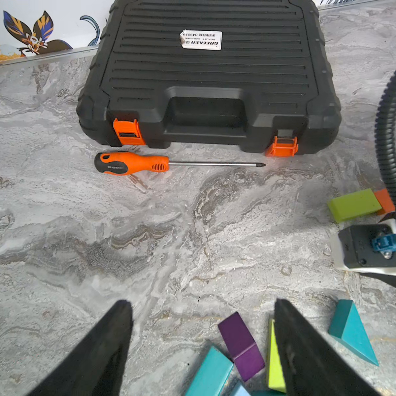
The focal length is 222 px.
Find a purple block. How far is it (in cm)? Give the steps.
Pixel: (240, 339)
Opposite edges: (229, 353), (254, 339)
Apparent span = √((254 - 229)² + (353 - 339)²) = 29 px
True span ≈ 3.0 cm
Distance = focal length × true span / apparent span = 222 × 3.0 / 29 = 23.0 cm
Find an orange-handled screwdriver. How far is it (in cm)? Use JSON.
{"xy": [138, 163], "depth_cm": 33.1}
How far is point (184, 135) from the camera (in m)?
0.323
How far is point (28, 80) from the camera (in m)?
0.440
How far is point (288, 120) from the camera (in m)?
0.293
